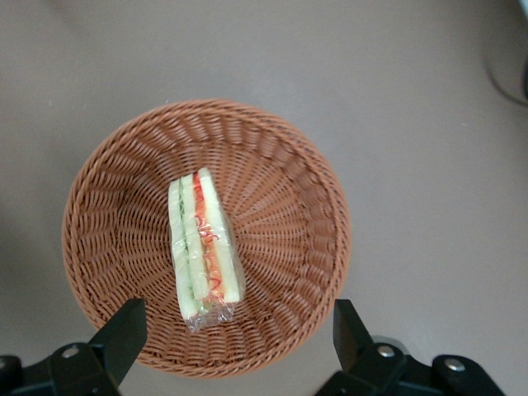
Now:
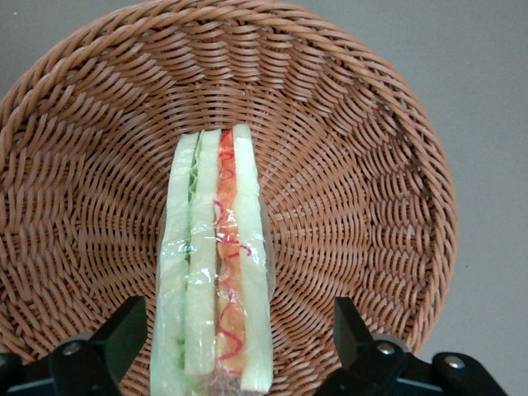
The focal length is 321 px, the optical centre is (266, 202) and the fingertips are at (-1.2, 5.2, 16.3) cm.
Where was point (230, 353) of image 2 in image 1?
[215, 286]
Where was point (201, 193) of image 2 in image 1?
[187, 213]
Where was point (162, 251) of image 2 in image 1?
[172, 247]
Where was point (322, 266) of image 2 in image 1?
[277, 241]
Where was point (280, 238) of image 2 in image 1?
[244, 230]
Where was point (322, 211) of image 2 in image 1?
[266, 207]
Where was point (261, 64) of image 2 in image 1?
[207, 130]
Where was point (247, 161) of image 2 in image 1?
[209, 189]
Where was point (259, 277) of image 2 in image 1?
[224, 248]
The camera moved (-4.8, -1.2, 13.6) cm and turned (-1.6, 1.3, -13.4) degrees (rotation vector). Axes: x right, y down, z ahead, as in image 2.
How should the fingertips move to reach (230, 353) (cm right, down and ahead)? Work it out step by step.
In image 1: (215, 286)
Lens distortion: small
With the camera's turn undone = (215, 286) rotated by (1.6, -1.3, 13.4) degrees = (191, 262)
Parallax in y = 262 - 353 = -91 px
Pixels from centre = 262 - 202 = 60 px
Depth = (focal length * move down - pixels from centre * move ahead) / parallax = (321 * (-1.2) - 60 * 13.6) / (-91) = (-385.2 - 816) / (-91) = -1201.2 / (-91) = 13.2 cm
Right of the camera = (x - centre x) * depth / focal length = (230 - 266) * 13.2 / 321 = -1.5 cm
Down from the camera = (y - centre y) * depth / focal length = (353 - 202) * 13.2 / 321 = 6.2 cm
From the fingertips = (right, down, depth) - fingertips = (-1.5, 6.2, 13.2) - (-1.2, 5.2, 16.3) = (-0.3, 1.0, -3.1) cm
Would the fingertips close on that exact spot? maybe
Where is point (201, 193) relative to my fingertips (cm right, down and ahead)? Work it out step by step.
In image 1: (187, 213)
Lens distortion: small
With the camera's turn undone = (187, 213) rotated by (1.6, -1.3, 13.4) degrees = (180, 185)
Parallax in x = 180 - 201 = -21 px
Pixels from centre = 180 - 266 = -86 px
Depth = (focal length * move right - pixels from centre * move ahead) / parallax = (321 * (-4.8) - (-86) * 13.6) / (-21) = (-1540.8 - (-1169.6)) / (-21) = -371.2 / (-21) = 17.7 cm
Right of the camera = (x - centre x) * depth / focal length = (201 - 266) * 17.7 / 321 = -3.6 cm
Down from the camera = (y - centre y) * depth / focal length = (193 - 202) * 17.7 / 321 = -0.5 cm
From the fingertips = (right, down, depth) - fingertips = (-3.6, -0.5, 17.7) - (-1.2, 5.2, 16.3) = (-2.4, -5.7, 1.4) cm
Would the fingertips close on that exact spot? no
